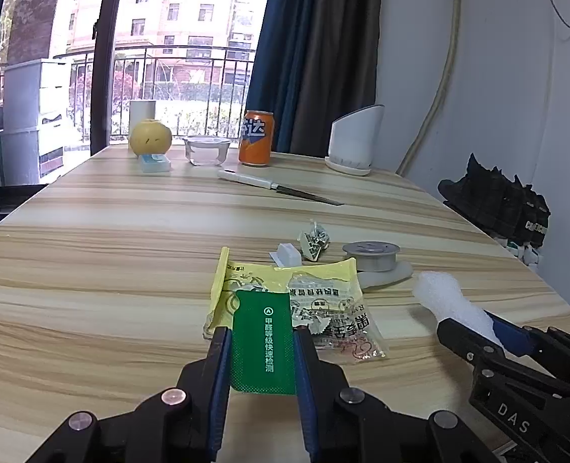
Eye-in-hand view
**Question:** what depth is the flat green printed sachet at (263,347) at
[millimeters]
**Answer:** 111

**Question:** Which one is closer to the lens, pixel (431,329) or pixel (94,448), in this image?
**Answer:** pixel (94,448)

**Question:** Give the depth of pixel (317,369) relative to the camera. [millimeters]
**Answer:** 89

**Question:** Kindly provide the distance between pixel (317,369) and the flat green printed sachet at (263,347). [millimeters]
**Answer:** 29

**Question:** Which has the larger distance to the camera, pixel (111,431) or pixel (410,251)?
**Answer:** pixel (410,251)

